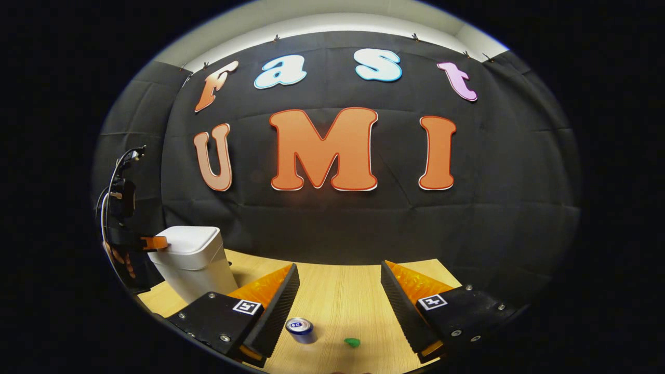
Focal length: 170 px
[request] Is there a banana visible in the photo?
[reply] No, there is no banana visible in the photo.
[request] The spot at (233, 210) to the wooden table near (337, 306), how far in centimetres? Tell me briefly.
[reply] Estimated: 57.0 cm.
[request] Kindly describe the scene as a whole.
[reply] A light wooden surface holds a can and a small green object between two black and orange gripper jaws, with a white lidded bin to the left. Behind it hangs a black cloth decorated with large letters reading "Fast UMI". Some black equipment with cables stands at the far left, and the fisheye image is surrounded by darkness.
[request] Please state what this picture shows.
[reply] The picture shows a fisheye view of a gripper's two jaws over a light wooden table, with a can, a small green object and a white bin in front of a black backdrop bearing colourful letters.
